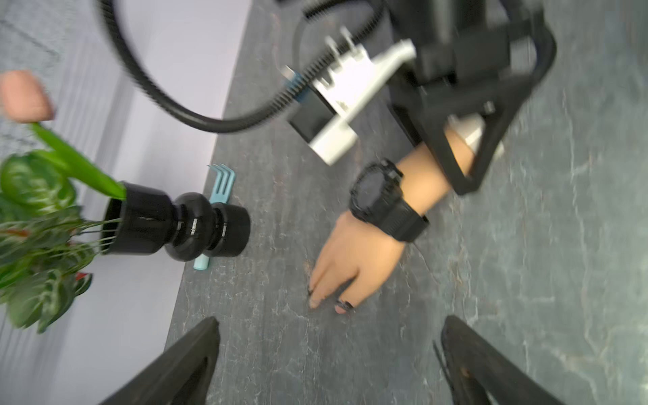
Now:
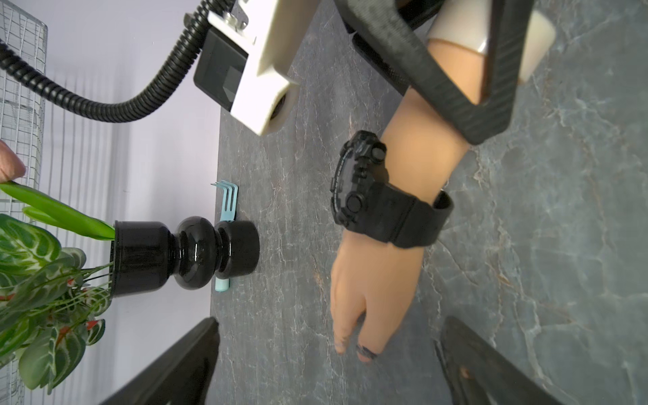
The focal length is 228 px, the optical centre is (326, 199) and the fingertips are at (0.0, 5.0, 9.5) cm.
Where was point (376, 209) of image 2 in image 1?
[391, 213]
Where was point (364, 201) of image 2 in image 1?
[387, 206]
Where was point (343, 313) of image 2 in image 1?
[336, 277]
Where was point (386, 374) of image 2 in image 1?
[357, 351]
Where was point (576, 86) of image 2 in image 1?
[522, 158]
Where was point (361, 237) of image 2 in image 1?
[372, 229]
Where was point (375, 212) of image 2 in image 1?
[390, 214]
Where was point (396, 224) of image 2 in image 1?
[399, 225]
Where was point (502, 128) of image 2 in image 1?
[475, 189]
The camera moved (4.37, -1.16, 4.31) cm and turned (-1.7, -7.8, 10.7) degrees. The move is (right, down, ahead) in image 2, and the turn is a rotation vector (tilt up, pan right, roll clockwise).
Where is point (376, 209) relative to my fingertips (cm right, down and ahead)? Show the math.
Match in image 1: (391, 213)
Lens distortion: small
Without the rotation = (391, 213) rotated by (1.7, 7.8, -10.7) degrees = (427, 191)
Disparity in x = 427 - 376 = 51 px
Pixels from centre = 427 - 326 = 101 px
Depth = (focal length * move right - pixels from centre * move ahead) / disparity = (228 * 4.37 - 101 * 4.31) / 51 = (996.36 - 435.31) / 51 = 561.05 / 51 = 11.0 cm
Right of the camera = (x - centre x) * depth / focal length = (376 - 326) * 11.0 / 228 = 2.4 cm
Down from the camera = (y - centre y) * depth / focal length = (209 - 199) * 11.0 / 228 = 0.5 cm
Offset = (right, down, depth) - fingertips = (2.4, 0.5, 11.0) - (0.0, 5.0, 9.5) = (2.4, -4.5, 1.5) cm
Between the fingers? no
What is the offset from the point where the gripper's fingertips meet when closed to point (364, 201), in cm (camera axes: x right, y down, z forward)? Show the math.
Match in image 1: (387, 206)
Lens distortion: small
Without the rotation = (387, 206) rotated by (1.7, 7.8, -10.7) degrees = (421, 184)
Disparity in x = 421 - 364 = 57 px
Pixels from centre = 421 - 326 = 95 px
Depth = (focal length * move right - pixels from centre * move ahead) / disparity = (228 * 4.37 - 95 * 4.31) / 57 = (996.36 - 409.45) / 57 = 586.91 / 57 = 10.3 cm
Right of the camera = (x - centre x) * depth / focal length = (364 - 326) * 10.3 / 228 = 1.7 cm
Down from the camera = (y - centre y) * depth / focal length = (201 - 199) * 10.3 / 228 = 0.1 cm
Offset = (right, down, depth) - fingertips = (1.7, 0.1, 10.3) - (0.0, 5.0, 9.5) = (1.7, -4.9, 0.8) cm
Between the fingers? no
